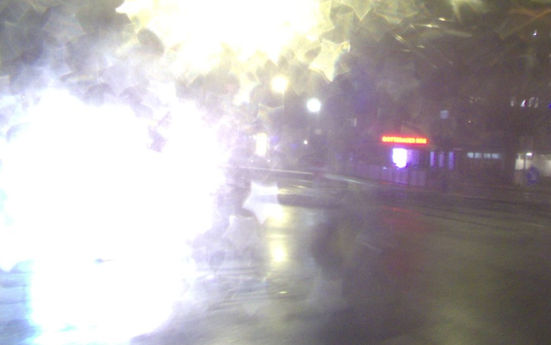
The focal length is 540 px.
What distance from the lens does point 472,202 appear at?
18.4 metres

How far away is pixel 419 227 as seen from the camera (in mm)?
11546

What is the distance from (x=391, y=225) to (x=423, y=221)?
154 centimetres

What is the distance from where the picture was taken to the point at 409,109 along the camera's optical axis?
200 feet

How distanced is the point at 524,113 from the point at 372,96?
14.8 meters

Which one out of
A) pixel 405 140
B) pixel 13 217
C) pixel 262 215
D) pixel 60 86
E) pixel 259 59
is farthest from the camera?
pixel 259 59

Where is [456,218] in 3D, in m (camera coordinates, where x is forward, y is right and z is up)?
(13.16, 4.06, -0.99)

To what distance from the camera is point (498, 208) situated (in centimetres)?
1689

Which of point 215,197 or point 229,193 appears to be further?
point 229,193

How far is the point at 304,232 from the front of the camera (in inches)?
407

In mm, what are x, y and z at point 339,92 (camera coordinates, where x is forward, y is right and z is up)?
(69186, 7915, 9721)

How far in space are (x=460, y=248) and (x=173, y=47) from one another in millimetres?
67744

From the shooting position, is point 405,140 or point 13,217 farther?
point 405,140

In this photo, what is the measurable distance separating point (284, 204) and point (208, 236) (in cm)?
632

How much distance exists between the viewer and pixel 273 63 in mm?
61087

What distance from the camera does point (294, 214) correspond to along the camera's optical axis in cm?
1287

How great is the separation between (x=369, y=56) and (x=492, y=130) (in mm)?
15846

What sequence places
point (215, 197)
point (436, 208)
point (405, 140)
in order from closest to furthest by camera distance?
point (436, 208)
point (215, 197)
point (405, 140)

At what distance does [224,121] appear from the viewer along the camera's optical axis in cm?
2037

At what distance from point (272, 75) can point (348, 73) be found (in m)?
11.4

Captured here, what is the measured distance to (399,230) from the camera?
1107cm

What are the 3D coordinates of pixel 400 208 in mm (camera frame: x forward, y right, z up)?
(15208, 3296, -919)

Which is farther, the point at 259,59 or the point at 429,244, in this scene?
the point at 259,59
